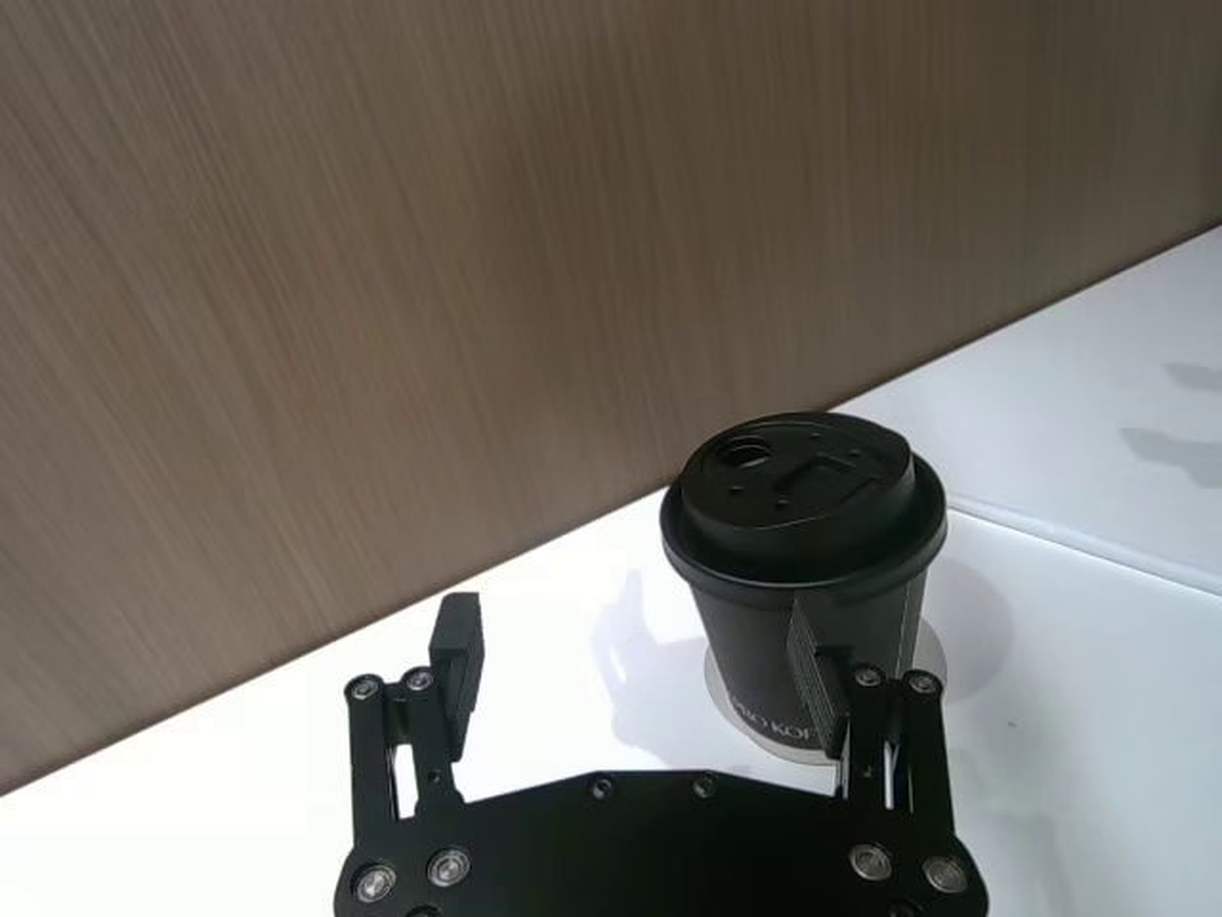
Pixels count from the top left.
The domed black lid is roughly 8.1 centimetres across.
